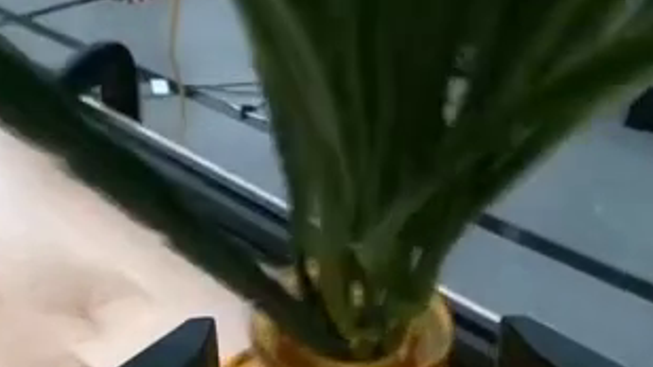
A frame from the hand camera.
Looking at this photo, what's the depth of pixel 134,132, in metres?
0.41 metres
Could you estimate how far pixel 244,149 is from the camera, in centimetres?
216 centimetres
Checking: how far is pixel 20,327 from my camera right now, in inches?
11 inches
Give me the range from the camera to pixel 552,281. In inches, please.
66 inches
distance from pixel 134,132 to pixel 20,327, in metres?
0.16 metres
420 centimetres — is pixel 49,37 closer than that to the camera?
yes
